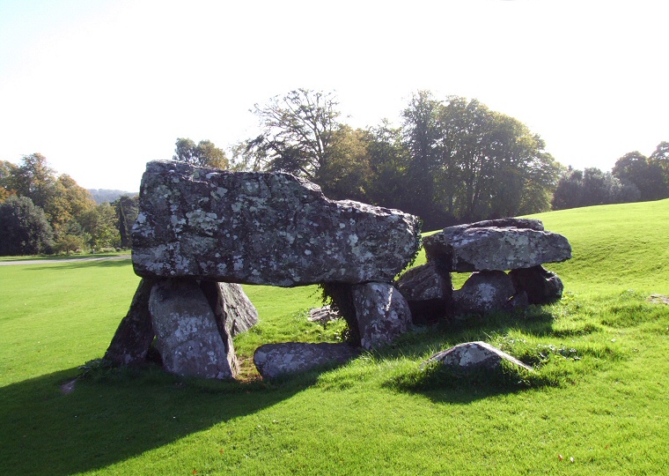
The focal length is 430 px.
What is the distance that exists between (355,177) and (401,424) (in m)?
40.4

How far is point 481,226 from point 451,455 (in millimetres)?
6286

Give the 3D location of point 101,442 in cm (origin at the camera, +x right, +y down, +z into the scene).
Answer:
(-295, 259, 546)

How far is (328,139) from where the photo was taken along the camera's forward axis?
4641 centimetres

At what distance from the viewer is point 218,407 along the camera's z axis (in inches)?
243

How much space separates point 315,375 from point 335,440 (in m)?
2.29

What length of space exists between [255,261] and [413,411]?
3995mm

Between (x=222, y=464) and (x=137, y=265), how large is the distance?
4.06 metres

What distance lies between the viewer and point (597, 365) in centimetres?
571

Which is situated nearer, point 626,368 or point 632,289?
point 626,368

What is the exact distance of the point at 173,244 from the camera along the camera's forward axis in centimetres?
754

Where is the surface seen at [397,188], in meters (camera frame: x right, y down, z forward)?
(7.30, -5.77, 50.00)

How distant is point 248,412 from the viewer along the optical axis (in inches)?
230

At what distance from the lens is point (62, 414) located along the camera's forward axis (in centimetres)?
640

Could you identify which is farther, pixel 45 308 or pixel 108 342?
pixel 45 308

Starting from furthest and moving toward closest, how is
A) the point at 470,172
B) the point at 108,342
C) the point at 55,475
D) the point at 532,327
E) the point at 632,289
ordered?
the point at 470,172 → the point at 108,342 → the point at 632,289 → the point at 532,327 → the point at 55,475

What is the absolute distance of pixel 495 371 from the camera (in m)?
5.60

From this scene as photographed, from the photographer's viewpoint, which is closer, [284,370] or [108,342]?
[284,370]

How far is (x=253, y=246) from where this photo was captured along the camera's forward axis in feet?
25.9

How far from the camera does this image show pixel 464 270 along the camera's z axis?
8.86 meters

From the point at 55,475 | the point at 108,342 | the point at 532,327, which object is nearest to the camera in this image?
the point at 55,475

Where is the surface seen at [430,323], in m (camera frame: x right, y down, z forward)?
(1.99, 1.79, 8.98)

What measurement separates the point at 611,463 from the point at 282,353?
18.0 feet
